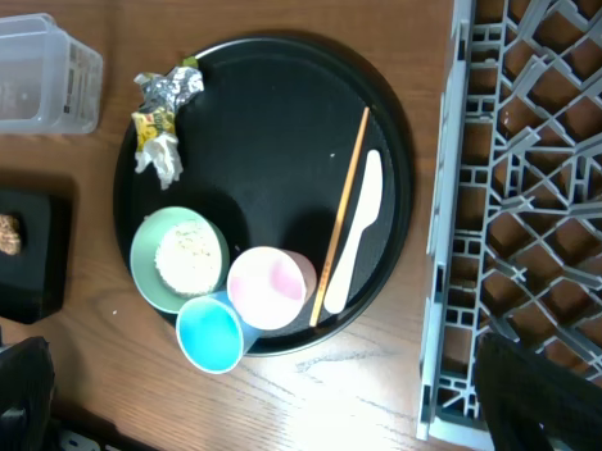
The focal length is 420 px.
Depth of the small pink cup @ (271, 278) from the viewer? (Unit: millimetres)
386 mm
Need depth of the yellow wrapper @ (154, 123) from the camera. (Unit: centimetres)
50.8 cm
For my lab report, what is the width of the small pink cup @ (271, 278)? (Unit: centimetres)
7.6 cm
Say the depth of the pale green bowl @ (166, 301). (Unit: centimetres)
48.9 cm
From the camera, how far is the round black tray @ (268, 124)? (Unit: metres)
0.479 m
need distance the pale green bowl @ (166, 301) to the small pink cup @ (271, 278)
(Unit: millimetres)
165 mm
